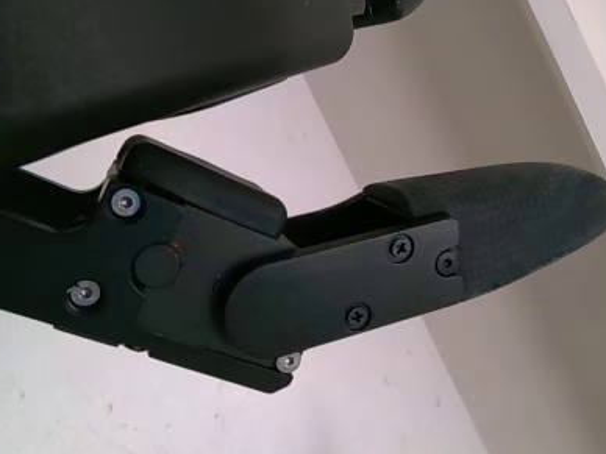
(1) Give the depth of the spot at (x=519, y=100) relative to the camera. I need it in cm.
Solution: 45.1 centimeters
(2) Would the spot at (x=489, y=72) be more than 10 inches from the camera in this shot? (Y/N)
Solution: Y
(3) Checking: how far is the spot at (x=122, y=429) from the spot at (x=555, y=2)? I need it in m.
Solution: 0.365 meters
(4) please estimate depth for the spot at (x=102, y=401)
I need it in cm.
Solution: 22.3 centimeters
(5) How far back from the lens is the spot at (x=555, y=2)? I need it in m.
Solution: 0.397 meters
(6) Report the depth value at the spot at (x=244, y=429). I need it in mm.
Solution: 274 millimeters
